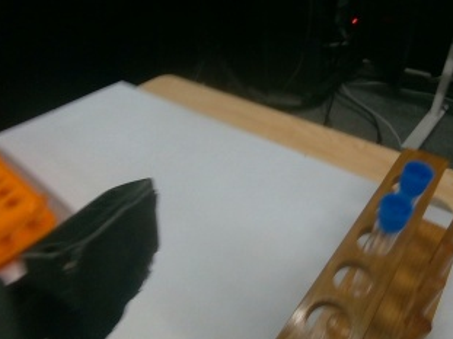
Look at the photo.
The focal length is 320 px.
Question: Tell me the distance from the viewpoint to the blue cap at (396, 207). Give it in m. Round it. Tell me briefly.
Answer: About 0.16 m.

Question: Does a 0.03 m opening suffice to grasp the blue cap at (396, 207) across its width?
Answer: Yes.

